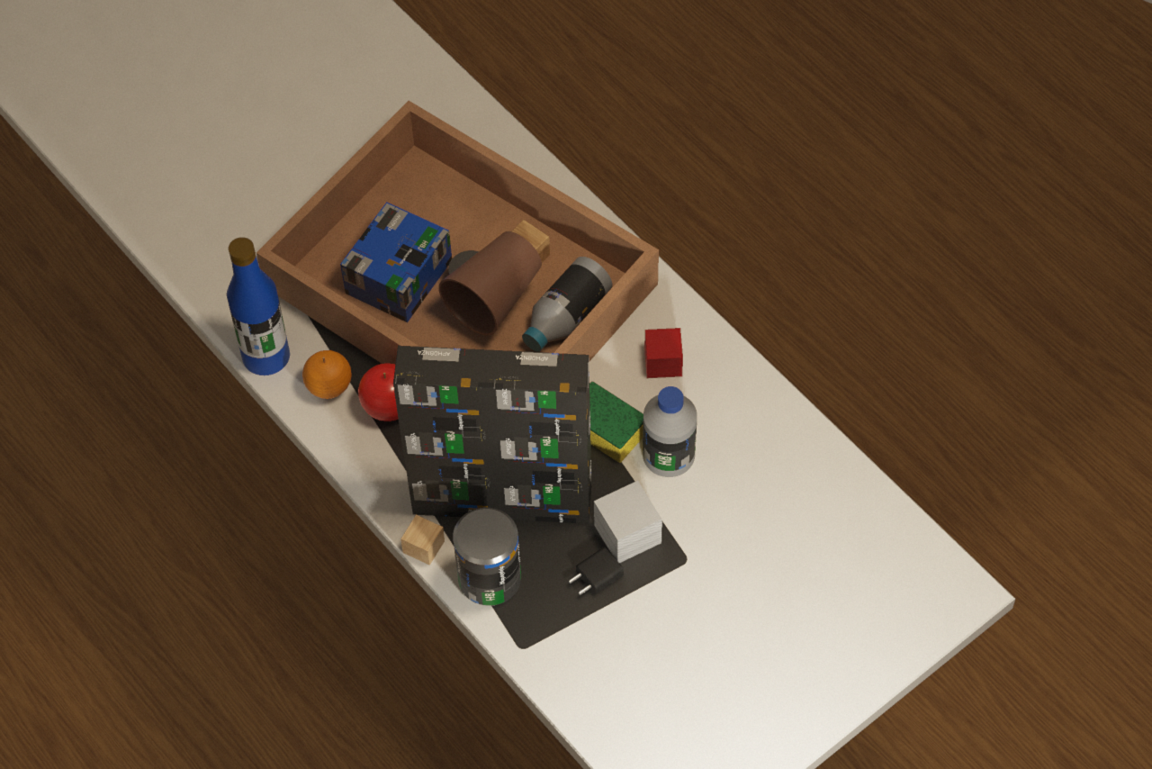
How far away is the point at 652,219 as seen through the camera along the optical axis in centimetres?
408.6

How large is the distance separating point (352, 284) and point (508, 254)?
0.21 metres

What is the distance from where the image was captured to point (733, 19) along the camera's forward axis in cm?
432.2

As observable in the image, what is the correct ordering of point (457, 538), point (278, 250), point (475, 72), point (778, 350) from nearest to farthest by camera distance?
1. point (457, 538)
2. point (278, 250)
3. point (778, 350)
4. point (475, 72)

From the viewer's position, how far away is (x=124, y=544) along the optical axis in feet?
12.35

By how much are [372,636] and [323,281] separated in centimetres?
84.0

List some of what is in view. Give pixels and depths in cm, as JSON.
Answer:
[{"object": "sponge", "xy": [613, 423], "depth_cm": 285.0}, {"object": "can", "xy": [487, 556], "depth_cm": 267.6}]

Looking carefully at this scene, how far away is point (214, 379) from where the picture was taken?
3925 mm

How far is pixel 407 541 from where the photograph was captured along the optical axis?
277.3 centimetres

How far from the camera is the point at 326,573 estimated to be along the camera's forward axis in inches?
146.85

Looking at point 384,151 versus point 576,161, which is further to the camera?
point 576,161

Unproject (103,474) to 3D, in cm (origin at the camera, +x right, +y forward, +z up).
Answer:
(-76.3, 383.1, -14.6)

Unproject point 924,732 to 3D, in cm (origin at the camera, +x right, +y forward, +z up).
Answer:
(52.5, 357.0, -52.3)

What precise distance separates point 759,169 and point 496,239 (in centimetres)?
129.8

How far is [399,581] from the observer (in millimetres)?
3720

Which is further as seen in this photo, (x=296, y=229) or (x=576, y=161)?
(x=576, y=161)

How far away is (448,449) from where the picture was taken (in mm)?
2696

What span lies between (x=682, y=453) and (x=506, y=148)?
1.792 feet
